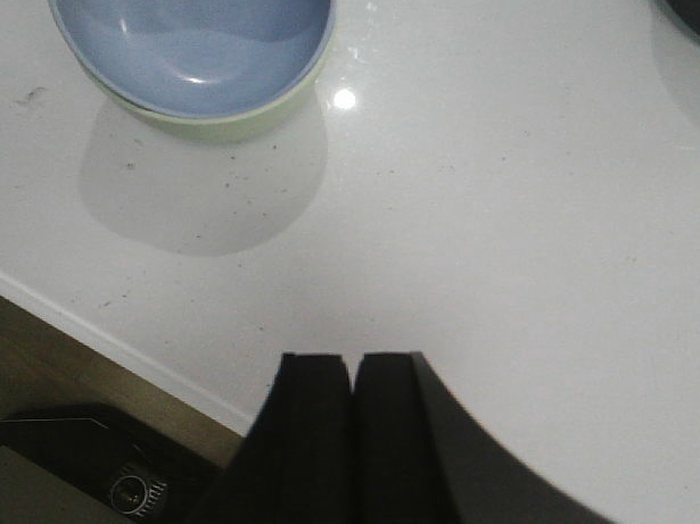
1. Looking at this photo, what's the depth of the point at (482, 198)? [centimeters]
32.3cm
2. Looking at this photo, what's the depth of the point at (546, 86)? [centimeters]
34.9cm
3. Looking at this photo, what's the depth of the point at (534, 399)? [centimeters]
29.2cm
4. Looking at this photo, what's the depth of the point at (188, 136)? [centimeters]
28.8cm
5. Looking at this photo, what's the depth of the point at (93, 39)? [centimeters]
27.6cm
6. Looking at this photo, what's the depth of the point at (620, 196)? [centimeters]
33.0cm
